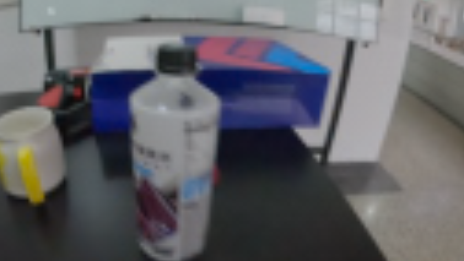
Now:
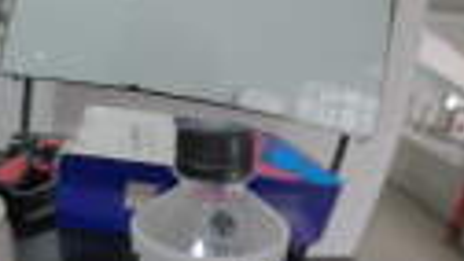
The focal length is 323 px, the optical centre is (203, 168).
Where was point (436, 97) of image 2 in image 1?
[454, 10]
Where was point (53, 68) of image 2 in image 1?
[69, 16]
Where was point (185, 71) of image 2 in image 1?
out of view
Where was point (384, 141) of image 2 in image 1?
[394, 47]
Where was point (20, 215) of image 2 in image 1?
[62, 131]
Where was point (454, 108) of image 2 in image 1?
out of view
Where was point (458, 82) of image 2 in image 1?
out of view
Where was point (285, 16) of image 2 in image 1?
out of view
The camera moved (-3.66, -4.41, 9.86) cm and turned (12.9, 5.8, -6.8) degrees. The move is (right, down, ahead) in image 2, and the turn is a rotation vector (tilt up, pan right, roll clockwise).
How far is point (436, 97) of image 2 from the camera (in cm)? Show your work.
Match in image 1: (454, 10)
Lens distortion: too large to triangulate
Estimated depth ≈ 363.3 cm
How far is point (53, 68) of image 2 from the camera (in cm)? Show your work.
Match in image 1: (69, 16)
Lens distortion: too large to triangulate
Estimated depth ≈ 78.7 cm
